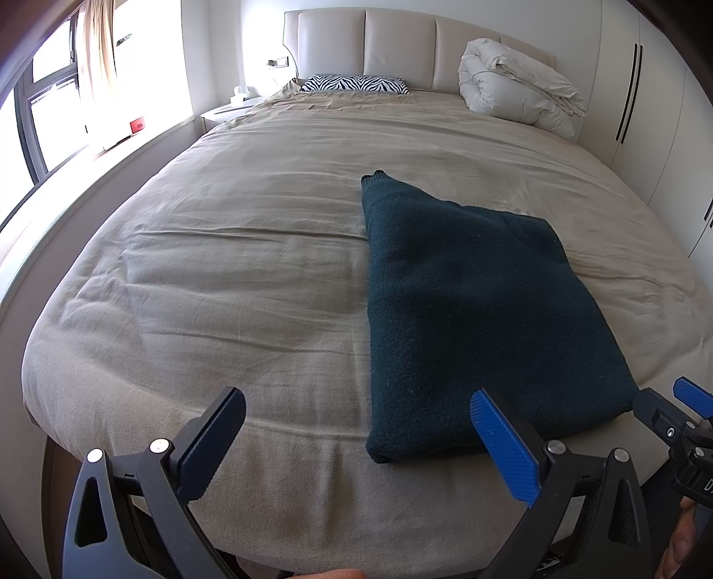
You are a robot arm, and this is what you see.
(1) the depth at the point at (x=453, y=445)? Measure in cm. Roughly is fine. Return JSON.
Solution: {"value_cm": 13}
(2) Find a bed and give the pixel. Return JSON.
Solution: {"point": [222, 276]}
